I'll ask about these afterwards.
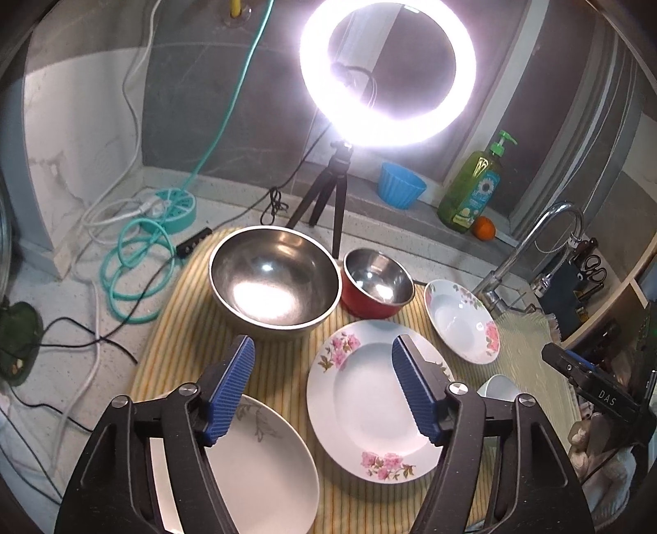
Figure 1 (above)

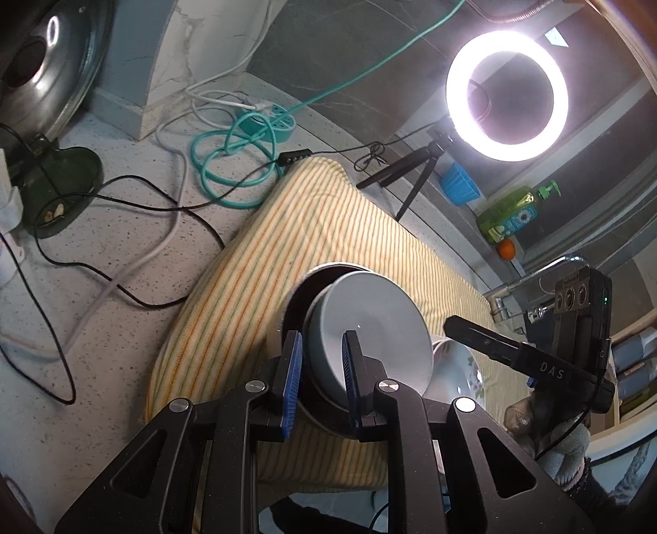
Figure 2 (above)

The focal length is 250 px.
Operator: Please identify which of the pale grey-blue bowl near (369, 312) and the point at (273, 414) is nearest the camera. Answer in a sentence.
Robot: Comparing the pale grey-blue bowl near (369, 312) with the point at (273, 414), the nearer to the camera is the point at (273, 414).
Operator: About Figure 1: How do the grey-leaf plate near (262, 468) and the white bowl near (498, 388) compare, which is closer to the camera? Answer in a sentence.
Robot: Weighing the grey-leaf plate near (262, 468) against the white bowl near (498, 388) for camera distance, the nearer is the grey-leaf plate.
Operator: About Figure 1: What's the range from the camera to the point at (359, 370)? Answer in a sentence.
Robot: The estimated depth of the point at (359, 370) from the camera is 28.3 centimetres.
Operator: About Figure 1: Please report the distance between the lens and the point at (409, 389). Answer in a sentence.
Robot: The camera sees the point at (409, 389) at a depth of 8.8 centimetres.
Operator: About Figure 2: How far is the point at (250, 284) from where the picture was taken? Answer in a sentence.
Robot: Measured from the camera, the point at (250, 284) is 23.3 centimetres away.
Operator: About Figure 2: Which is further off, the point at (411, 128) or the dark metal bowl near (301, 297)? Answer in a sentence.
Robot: Between the point at (411, 128) and the dark metal bowl near (301, 297), the object deeper in the scene is the point at (411, 128).
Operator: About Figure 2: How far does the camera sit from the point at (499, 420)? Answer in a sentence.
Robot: In camera coordinates, the point at (499, 420) has a depth of 38.4 centimetres.
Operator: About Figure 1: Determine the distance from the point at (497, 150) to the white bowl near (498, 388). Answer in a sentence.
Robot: A string stretched from the point at (497, 150) to the white bowl near (498, 388) would measure 48.7 centimetres.
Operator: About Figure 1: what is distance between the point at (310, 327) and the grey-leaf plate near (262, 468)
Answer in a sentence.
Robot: The point at (310, 327) and the grey-leaf plate near (262, 468) are 14.9 centimetres apart.
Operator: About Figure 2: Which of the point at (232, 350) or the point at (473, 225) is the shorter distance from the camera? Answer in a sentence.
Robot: Of the point at (232, 350) and the point at (473, 225), nearest the camera position is the point at (232, 350).
